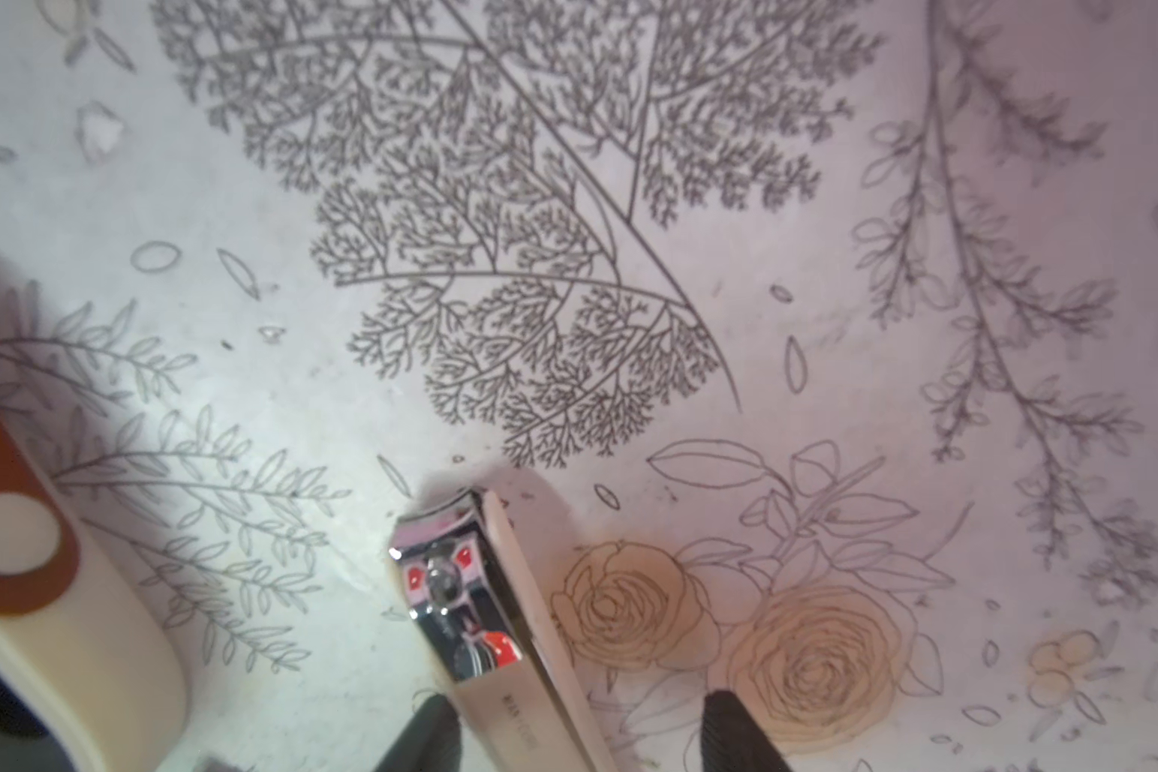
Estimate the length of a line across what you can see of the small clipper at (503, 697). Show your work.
Physical size ≈ 2.1 cm
Endpoints: (462, 716), (571, 668)
Size in the image = √((571 − 462)² + (716 − 668)²) = 119 px
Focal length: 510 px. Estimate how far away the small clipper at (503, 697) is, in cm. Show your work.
Depth = focal length × physical size ÷ size in the image = 510 × 2.1 ÷ 119 = 9.0 cm
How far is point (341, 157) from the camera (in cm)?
7.3
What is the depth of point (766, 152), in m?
0.074
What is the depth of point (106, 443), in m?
0.085
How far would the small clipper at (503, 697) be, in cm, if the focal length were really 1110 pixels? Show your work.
Depth = focal length × physical size ÷ size in the image = 1110 × 2.1 ÷ 119 = 19.6 cm
